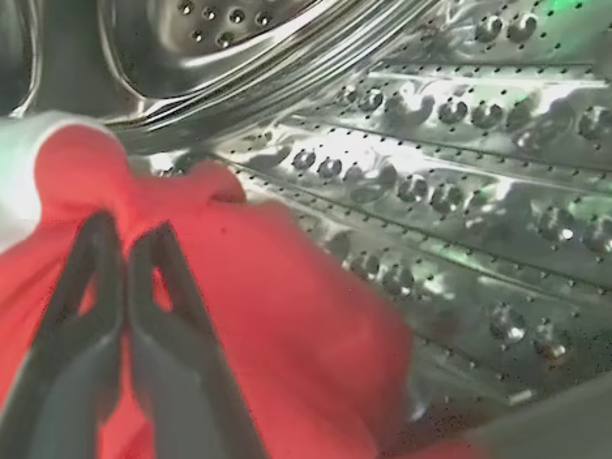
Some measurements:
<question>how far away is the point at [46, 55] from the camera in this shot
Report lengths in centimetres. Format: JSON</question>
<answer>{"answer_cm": 35.9}</answer>
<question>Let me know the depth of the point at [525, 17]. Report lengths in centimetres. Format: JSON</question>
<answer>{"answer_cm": 34.3}</answer>
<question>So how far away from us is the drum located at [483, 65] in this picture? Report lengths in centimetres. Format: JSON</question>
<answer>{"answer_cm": 35.1}</answer>
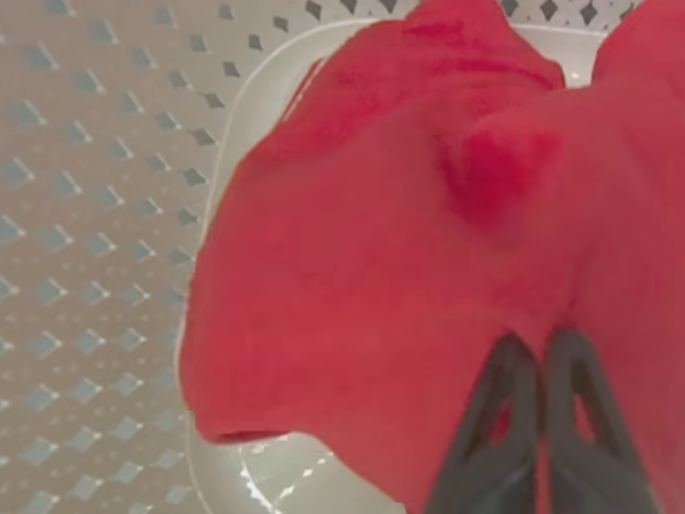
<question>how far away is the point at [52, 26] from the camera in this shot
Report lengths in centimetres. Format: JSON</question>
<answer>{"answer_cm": 18.3}</answer>
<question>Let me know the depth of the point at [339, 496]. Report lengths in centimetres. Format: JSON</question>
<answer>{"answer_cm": 25.5}</answer>
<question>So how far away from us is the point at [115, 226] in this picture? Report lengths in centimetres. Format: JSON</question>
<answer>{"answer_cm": 21.2}</answer>
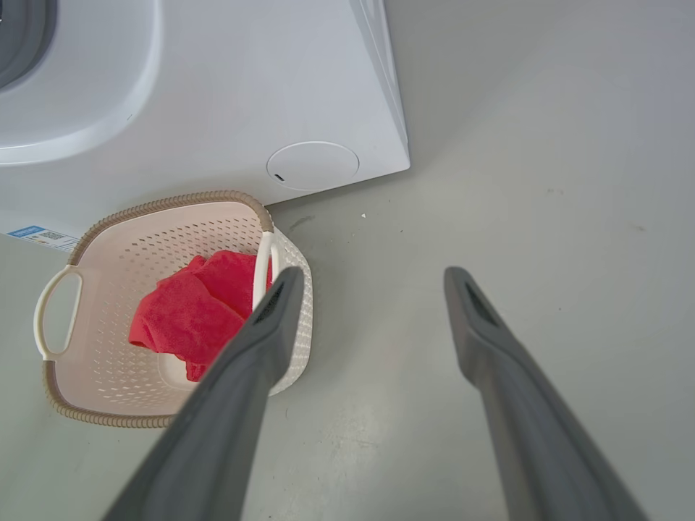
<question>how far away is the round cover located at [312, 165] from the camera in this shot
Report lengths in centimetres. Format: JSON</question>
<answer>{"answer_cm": 45.1}</answer>
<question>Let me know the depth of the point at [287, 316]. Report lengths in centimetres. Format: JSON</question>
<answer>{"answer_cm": 9.2}</answer>
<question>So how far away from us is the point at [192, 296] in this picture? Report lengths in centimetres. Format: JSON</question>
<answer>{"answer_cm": 44.6}</answer>
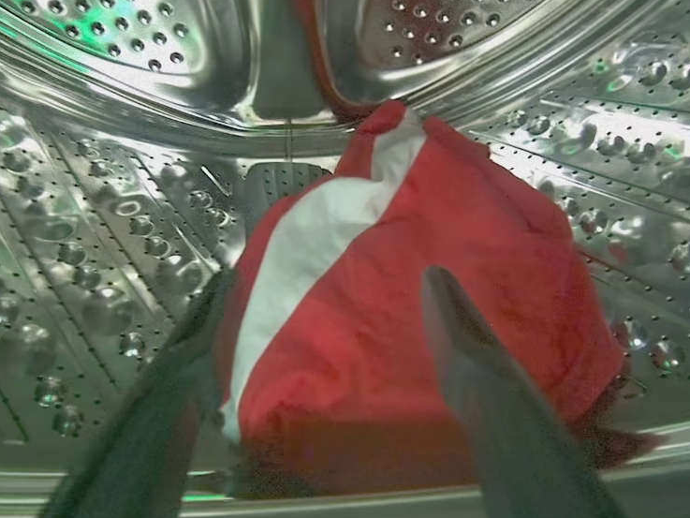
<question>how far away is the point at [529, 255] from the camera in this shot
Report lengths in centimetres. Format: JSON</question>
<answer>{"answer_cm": 22.4}</answer>
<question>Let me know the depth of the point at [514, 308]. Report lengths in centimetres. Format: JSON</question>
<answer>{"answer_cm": 21.3}</answer>
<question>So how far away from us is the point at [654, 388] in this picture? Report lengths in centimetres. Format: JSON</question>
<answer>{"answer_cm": 21.3}</answer>
